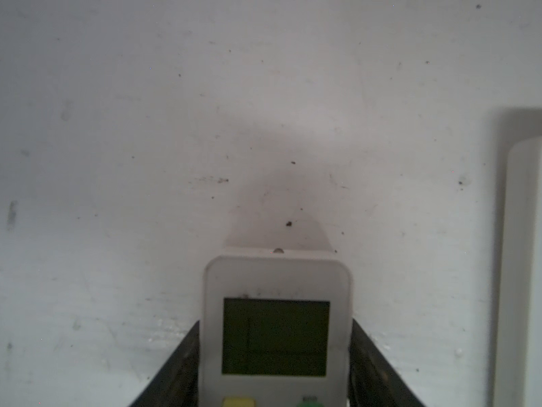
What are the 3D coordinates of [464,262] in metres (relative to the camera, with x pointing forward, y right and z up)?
(0.094, 0.081, -0.023)

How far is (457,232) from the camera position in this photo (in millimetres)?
93

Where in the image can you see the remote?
[275, 282]

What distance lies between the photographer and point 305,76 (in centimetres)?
9.1

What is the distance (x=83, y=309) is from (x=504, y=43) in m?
0.200

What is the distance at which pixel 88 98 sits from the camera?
0.092m

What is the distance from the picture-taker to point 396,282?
9.6 cm

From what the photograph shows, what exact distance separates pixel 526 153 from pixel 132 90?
151 millimetres

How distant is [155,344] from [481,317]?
0.454ft

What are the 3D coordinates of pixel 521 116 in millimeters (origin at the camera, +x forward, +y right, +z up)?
(90, 102, 33)

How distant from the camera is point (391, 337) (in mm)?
98

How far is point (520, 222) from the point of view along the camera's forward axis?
0.083m

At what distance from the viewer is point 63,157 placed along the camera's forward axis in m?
0.093

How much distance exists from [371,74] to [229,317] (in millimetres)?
102

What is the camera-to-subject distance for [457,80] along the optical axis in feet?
0.293
